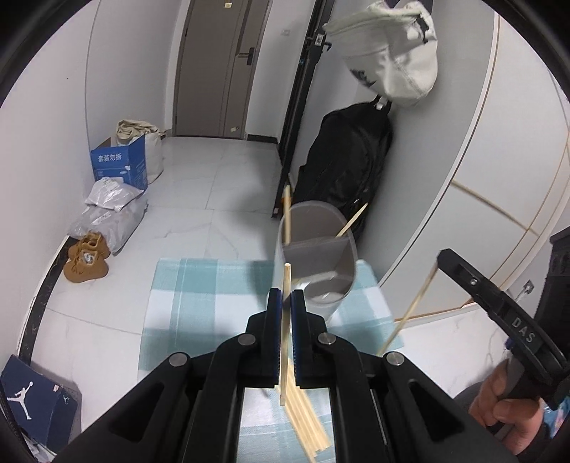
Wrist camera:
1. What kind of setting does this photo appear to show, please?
Indoors, a room with white walls
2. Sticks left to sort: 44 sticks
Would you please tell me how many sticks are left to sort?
There are 44 sticks left to sort.
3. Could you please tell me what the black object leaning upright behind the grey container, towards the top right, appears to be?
A black backpack
4. Please tell me the depth of pixel (327, 111) as seen from the camera. Use cm. Just the number.
88
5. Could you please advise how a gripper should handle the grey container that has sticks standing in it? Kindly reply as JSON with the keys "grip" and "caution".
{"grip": "Hold it gently by its outer sides and keep it upright", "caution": "Avoid tipping it, so the sticks do not fall out"}
6. Which sits closer to the camera, the grey divided holder at (317, 249) or the blue-and-white checked cloth at (200, 303), in this frame?
grey divided holder
7. How far from the camera would you say pixel (166, 117) is (cm)? Just the number.
183
